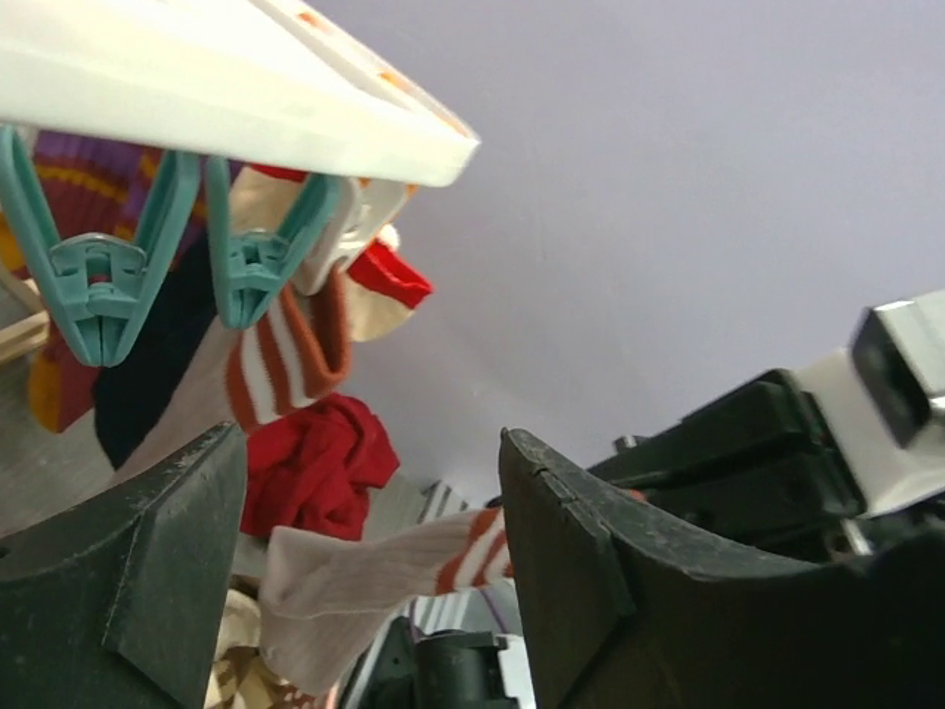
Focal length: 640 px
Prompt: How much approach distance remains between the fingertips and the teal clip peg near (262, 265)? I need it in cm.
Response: 4.9 cm

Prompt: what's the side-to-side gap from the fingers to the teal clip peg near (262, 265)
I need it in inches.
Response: left 1.2 in

